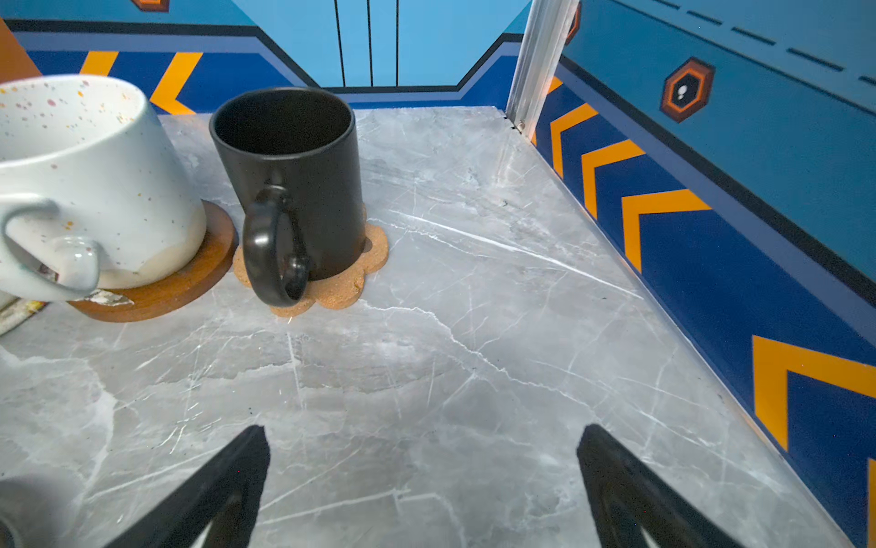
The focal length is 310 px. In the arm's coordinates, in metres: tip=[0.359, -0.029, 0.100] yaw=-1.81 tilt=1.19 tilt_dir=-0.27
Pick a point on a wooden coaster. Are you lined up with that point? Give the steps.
Wooden coaster: pixel (138, 303)
Where the gripper would land if it went straight down: (411, 488)
Error right in the image ≈ -0.182 m
Error up in the image ≈ 0.092 m
Image right, in the arm's axes = (cos(yaw), sin(yaw)) = (cos(-1.81), sin(-1.81)) = (-0.237, -0.972)
Image up, in the arm's axes = (-sin(yaw), cos(yaw)) = (0.972, -0.237)
Move = error right * image right + error up * image up = -0.182 * (-0.237, -0.972) + 0.092 * (0.972, -0.237) = (0.133, 0.155) m
Target = tip + move = (0.359, -0.029) + (0.133, 0.155) = (0.492, 0.126) m
Length of the move = sqrt(0.133^2 + 0.155^2) = 0.204 m
Lined up (within 0.02 m)? 0.204 >= 0.02, so no
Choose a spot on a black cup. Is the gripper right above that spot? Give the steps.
Black cup: pixel (284, 132)
Where the gripper would land if it went straight down: (411, 488)
Error right in the image ≈ -0.098 m
Error up in the image ≈ 0.188 m
Image right, in the arm's axes = (cos(yaw), sin(yaw)) = (cos(-1.81), sin(-1.81)) = (-0.237, -0.972)
Image up, in the arm's axes = (-sin(yaw), cos(yaw)) = (0.972, -0.237)
Move = error right * image right + error up * image up = -0.098 * (-0.237, -0.972) + 0.188 * (0.972, -0.237) = (0.206, 0.051) m
Target = tip + move = (0.359, -0.029) + (0.206, 0.051) = (0.565, 0.022) m
Length of the move = sqrt(0.206^2 + 0.051^2) = 0.212 m
Lined up (within 0.02 m)? 0.212 >= 0.02, so no
